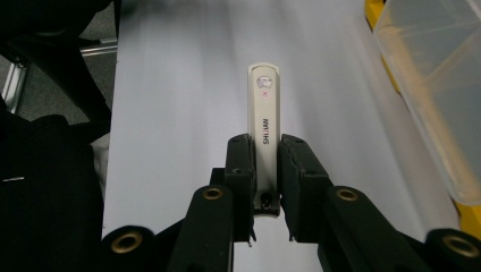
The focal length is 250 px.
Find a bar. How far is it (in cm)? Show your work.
Position in the image: (264, 96)
Endpoints: (263, 62), (266, 214)
Span in the image = √((266 - 263)² + (214 - 62)²) = 152 px
Real span ≈ 5.7 cm
Depth = focal length × real span / span in the image = 250 × 5.7 / 152 = 9.4 cm
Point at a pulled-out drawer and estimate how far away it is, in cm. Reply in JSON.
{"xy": [437, 85], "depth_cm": 23.1}
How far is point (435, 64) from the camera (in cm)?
23.0
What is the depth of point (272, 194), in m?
0.088
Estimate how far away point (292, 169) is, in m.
0.077
